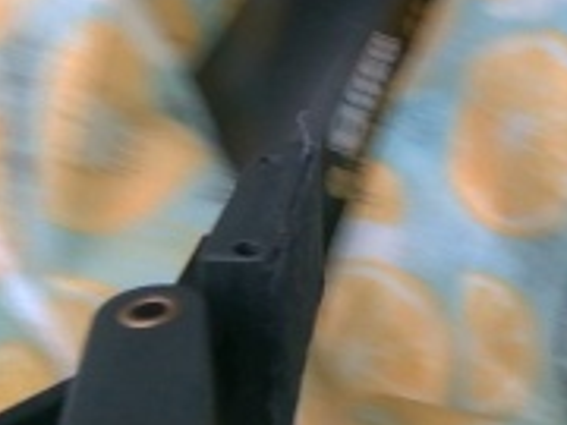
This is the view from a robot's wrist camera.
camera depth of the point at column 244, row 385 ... 7.8 cm.
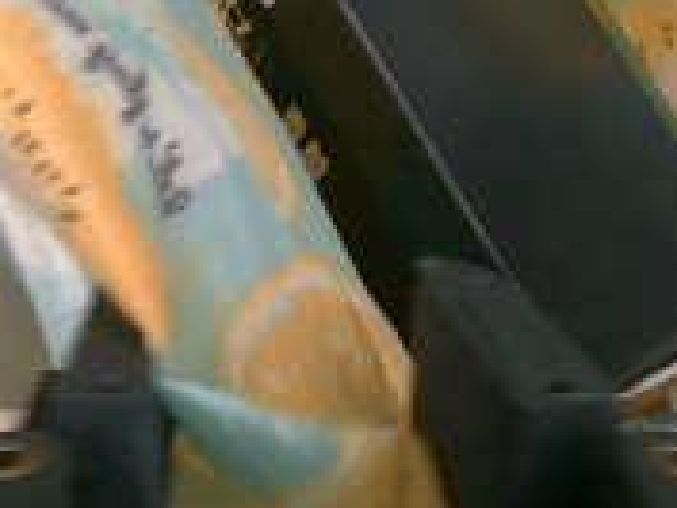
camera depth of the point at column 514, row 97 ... 14.5 cm.
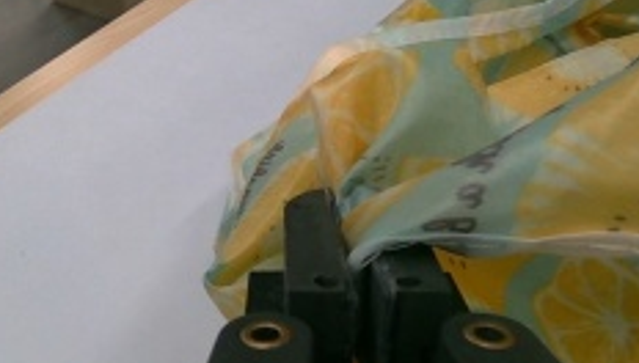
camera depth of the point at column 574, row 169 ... 9.4 cm.
